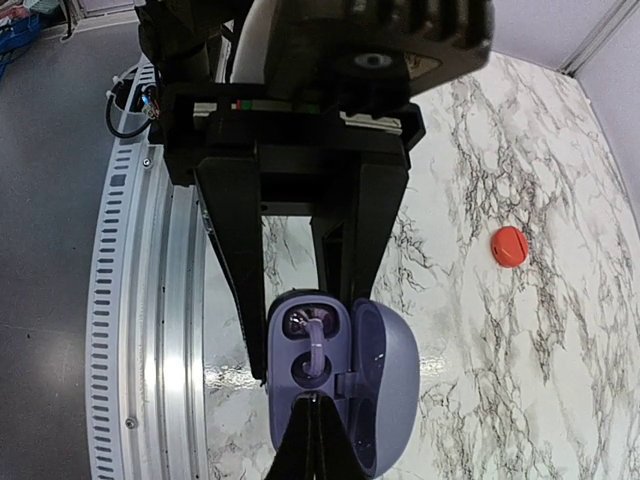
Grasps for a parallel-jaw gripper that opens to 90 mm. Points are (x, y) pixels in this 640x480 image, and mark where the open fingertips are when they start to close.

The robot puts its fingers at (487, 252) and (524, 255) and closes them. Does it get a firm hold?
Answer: Yes

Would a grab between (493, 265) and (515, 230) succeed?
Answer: Yes

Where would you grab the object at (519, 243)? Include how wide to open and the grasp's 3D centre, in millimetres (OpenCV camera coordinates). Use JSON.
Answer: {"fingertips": [[494, 223], [517, 274]], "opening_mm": 69, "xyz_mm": [233, 13, 369]}

